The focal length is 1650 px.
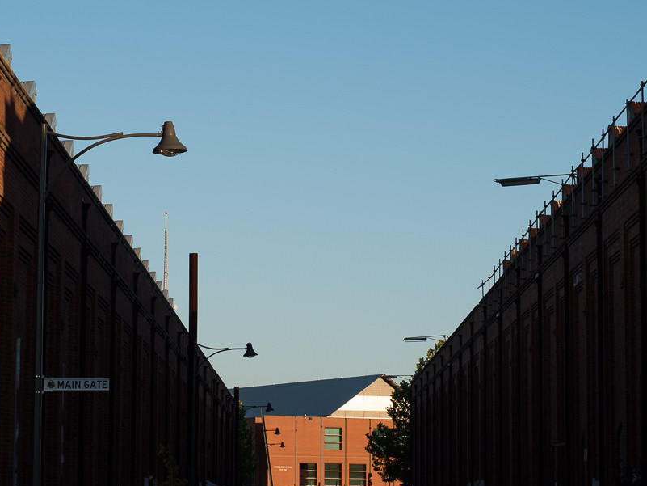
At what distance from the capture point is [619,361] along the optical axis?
48987 mm

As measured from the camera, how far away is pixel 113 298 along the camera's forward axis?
55.3 m

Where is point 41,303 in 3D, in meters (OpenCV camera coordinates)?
(-4.48, 0.96, 26.28)

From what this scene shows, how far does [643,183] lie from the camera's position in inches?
1760

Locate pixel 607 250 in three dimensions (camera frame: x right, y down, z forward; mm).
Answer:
(8648, 213, 50245)

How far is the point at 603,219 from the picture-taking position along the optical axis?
166 ft

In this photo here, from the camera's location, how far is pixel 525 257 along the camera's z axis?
68.1 metres

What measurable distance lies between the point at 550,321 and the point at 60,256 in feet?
76.2

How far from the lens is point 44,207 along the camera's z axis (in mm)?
25713

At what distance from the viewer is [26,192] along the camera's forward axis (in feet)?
129

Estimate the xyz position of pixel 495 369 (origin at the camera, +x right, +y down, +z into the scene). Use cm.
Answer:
(803, 590, 7745)

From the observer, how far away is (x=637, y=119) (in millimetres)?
46157

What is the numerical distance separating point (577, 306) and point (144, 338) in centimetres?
2061

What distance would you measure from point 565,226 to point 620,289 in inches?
354

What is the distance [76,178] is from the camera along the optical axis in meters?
45.9
